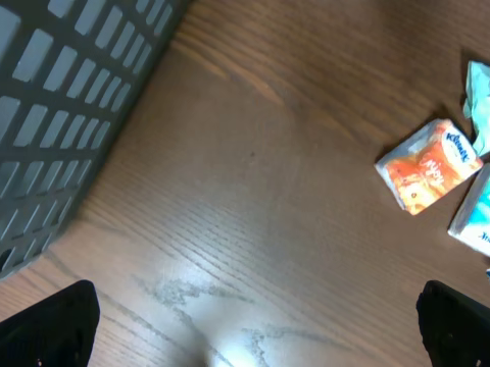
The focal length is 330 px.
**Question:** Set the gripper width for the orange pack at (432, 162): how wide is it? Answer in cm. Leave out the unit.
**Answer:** 8

